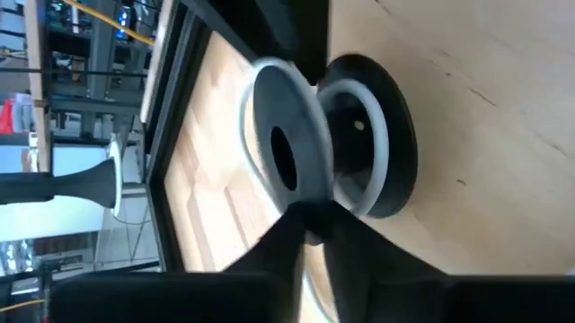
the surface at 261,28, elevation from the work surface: 4.8cm.
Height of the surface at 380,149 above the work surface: 2.5cm.
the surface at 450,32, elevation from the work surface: 0.0cm.
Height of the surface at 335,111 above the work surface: 2.7cm.
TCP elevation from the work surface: 3.5cm.
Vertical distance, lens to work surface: 11.2cm.
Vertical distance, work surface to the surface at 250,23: 5.3cm.
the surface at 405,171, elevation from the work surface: 1.5cm.
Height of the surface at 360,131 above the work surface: 2.3cm.
